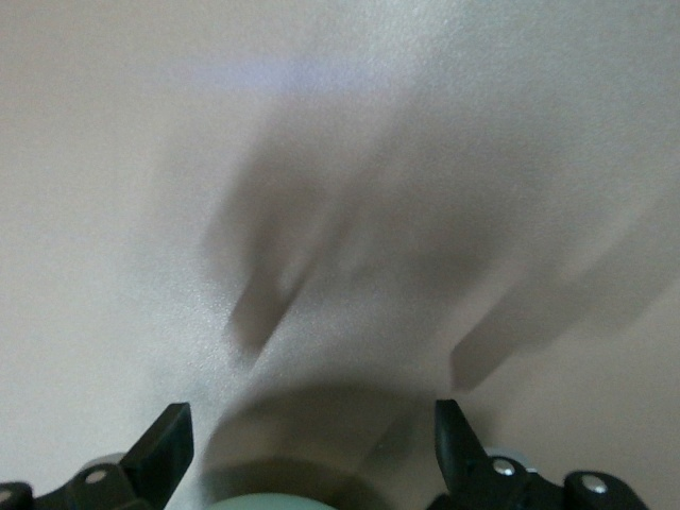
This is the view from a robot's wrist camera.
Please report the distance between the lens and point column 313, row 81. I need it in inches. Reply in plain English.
In camera coordinates, point column 313, row 81 has a depth of 4.9 inches.
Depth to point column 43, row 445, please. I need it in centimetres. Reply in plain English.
The camera is separated from point column 43, row 445 by 19.6 centimetres.
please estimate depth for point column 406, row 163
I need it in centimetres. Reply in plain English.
The estimated depth of point column 406, row 163 from the camera is 13.0 centimetres.
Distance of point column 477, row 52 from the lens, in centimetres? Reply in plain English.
Point column 477, row 52 sits 11.7 centimetres from the camera.
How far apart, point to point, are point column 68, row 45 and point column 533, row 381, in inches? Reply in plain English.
Point column 533, row 381 lies at a distance from point column 68, row 45 of about 7.8 inches.
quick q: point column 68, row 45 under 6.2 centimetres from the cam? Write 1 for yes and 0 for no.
0
